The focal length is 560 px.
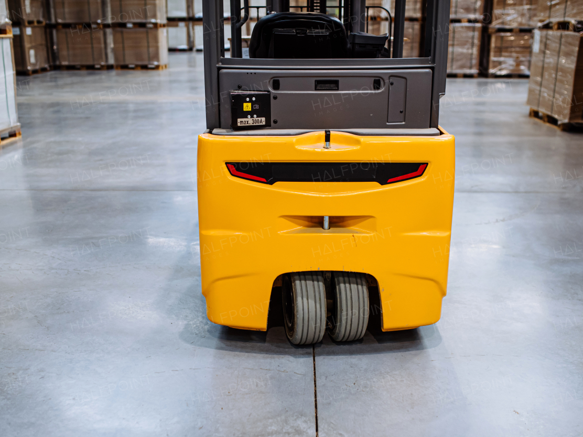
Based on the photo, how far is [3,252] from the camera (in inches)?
147

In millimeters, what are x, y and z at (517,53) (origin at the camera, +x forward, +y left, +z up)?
(14066, -5737, 4205)

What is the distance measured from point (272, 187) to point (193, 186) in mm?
3123

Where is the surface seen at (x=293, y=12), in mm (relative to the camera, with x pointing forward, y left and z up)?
(2754, -12, 1012)

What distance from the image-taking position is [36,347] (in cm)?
261

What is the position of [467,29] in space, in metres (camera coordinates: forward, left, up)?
(13.67, -4.35, 4.66)

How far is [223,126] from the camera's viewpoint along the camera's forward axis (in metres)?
2.41

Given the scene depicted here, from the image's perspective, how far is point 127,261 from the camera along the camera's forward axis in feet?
11.7

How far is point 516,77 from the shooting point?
48.0 ft

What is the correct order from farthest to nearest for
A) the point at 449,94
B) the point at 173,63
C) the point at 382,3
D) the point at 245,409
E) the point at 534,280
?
the point at 173,63 → the point at 382,3 → the point at 449,94 → the point at 534,280 → the point at 245,409

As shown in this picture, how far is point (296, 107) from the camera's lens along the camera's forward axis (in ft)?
7.91

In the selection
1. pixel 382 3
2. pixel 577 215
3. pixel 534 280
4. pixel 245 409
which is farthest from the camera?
pixel 382 3

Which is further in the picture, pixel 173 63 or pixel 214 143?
pixel 173 63

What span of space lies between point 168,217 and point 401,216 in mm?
2536

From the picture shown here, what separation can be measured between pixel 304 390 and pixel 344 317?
0.38 metres

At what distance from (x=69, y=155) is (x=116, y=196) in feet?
6.32

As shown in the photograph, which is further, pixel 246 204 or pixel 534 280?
pixel 534 280

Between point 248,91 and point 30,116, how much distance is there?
776 centimetres

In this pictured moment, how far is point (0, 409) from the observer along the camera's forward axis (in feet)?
7.14

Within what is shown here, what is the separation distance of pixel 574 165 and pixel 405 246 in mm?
4533

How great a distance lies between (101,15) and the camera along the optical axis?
1534 centimetres

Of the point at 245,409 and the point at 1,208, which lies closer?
the point at 245,409

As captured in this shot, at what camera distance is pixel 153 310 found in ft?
9.68
